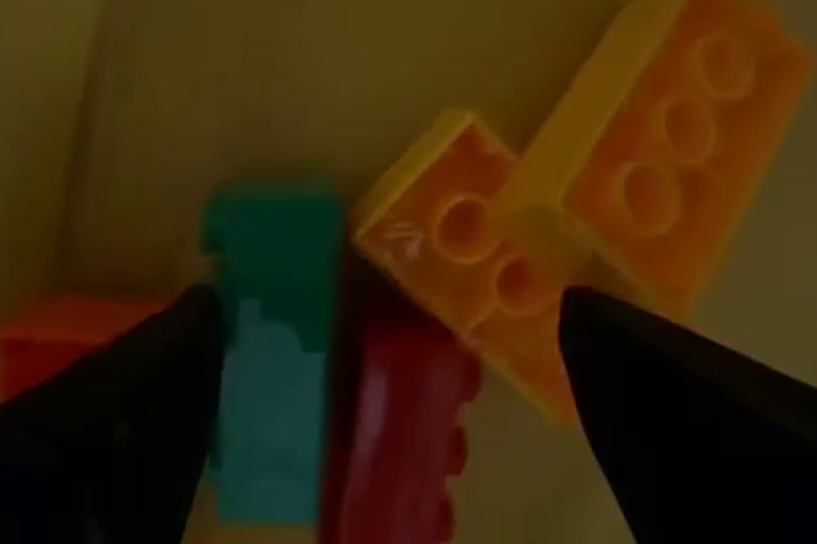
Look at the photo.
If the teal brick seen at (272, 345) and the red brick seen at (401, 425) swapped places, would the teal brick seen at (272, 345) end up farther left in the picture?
no
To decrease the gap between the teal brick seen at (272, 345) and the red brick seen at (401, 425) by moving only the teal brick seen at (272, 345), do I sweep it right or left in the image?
right
